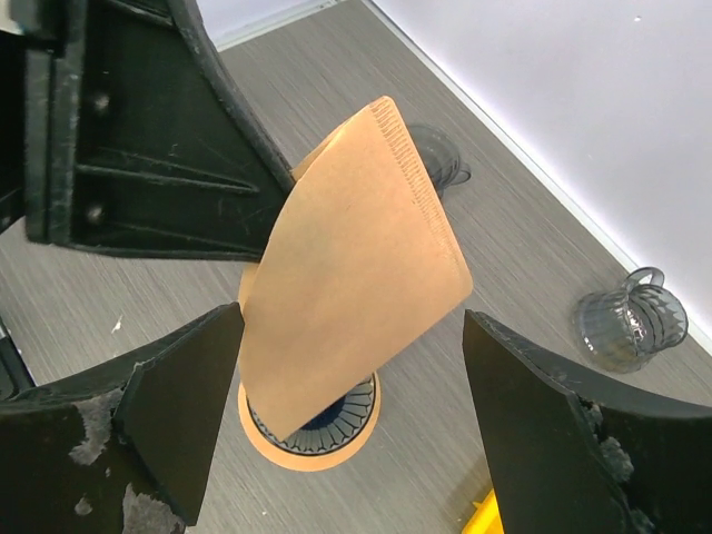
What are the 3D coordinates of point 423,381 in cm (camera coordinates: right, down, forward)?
(8.0, 13.9, 53.0)

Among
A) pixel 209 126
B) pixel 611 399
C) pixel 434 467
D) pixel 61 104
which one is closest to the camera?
pixel 611 399

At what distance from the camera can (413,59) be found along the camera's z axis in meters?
0.74

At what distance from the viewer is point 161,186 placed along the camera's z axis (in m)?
0.12

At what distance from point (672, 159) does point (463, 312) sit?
0.32m

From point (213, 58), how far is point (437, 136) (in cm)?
49.9

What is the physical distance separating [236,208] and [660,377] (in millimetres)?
637

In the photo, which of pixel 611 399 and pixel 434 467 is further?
pixel 434 467

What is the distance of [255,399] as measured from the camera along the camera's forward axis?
0.596 ft

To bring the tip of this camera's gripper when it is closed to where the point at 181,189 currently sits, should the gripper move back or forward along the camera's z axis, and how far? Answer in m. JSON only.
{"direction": "back", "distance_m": 0.023}

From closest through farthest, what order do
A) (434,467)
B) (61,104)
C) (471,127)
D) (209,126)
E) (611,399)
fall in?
(611,399)
(61,104)
(209,126)
(434,467)
(471,127)

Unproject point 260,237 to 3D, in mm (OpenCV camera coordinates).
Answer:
(-32, -9, 142)

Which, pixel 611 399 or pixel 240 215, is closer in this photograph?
pixel 611 399

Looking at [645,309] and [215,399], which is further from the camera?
[645,309]

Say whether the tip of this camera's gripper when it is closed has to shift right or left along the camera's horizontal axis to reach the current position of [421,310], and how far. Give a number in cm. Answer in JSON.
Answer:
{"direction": "right", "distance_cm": 2.9}

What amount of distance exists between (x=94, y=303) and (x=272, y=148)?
488 millimetres

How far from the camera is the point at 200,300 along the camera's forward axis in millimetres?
533

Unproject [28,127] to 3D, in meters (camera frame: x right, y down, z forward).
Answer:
(-0.075, -0.032, 0.098)

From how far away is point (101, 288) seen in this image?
52.4 centimetres

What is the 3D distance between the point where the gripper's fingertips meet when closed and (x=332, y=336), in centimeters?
2.7

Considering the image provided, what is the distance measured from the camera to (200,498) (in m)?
0.12

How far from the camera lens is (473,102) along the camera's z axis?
2.346 ft

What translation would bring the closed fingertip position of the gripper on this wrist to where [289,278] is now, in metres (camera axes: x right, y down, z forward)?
(-0.021, -0.014, 0.001)

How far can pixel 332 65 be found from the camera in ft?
2.33

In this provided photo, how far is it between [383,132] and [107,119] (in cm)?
7.8

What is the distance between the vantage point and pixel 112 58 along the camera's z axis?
10.5 cm

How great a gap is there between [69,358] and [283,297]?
1.510 feet
